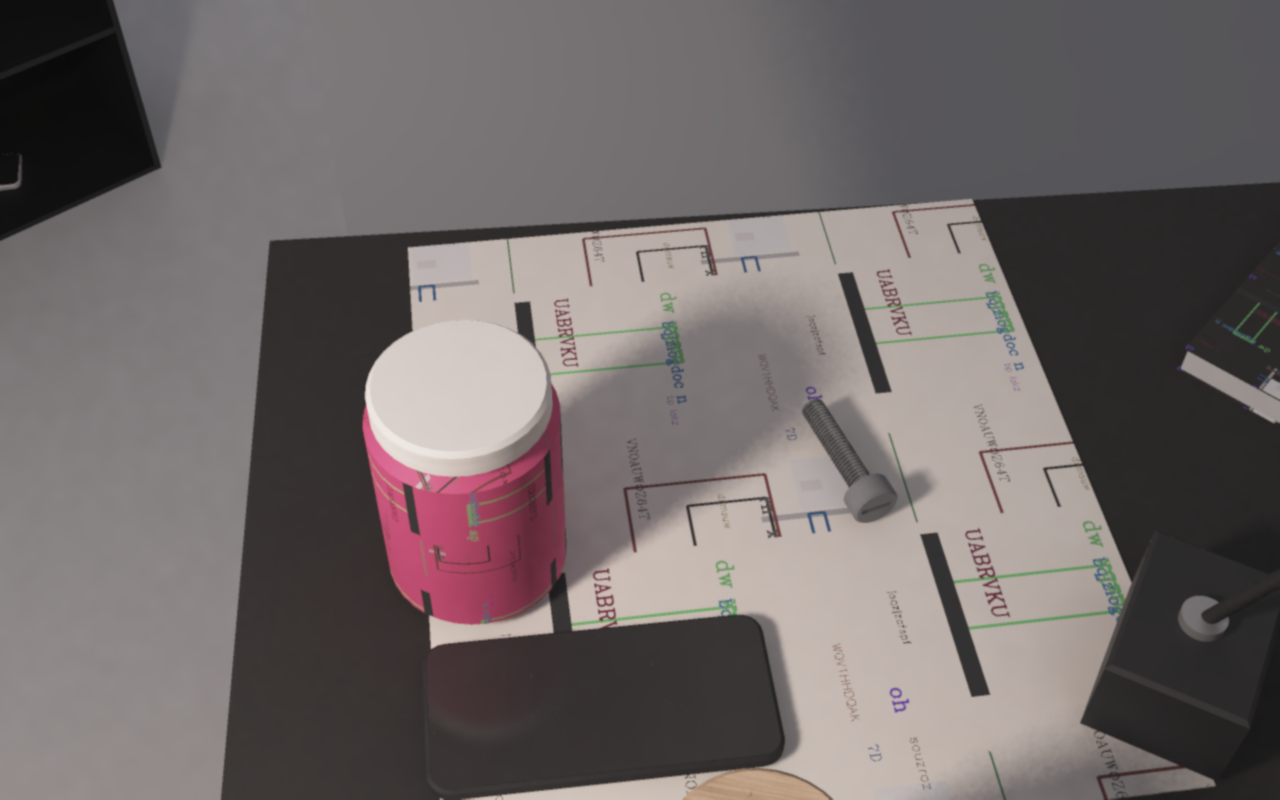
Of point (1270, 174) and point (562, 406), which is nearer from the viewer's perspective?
point (562, 406)

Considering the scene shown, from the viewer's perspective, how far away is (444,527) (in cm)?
62.4

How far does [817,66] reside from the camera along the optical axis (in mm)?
1244

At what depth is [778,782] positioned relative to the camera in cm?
50.4

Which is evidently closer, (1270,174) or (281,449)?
(281,449)

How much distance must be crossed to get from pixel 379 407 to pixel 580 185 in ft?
2.398

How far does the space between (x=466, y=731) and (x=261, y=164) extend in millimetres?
1695

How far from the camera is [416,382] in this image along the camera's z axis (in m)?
0.618

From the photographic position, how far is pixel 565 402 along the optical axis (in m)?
0.771

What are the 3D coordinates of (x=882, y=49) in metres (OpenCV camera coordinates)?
(0.194, -0.281, 1.237)

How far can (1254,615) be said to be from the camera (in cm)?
63.6

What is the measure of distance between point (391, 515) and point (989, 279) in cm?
36.6

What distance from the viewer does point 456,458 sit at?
23.44 inches

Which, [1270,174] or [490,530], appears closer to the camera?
[490,530]

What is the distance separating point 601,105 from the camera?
125.3 centimetres

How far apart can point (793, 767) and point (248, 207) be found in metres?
1.671

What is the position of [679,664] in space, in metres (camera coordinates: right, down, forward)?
(0.017, 0.113, 0.663)
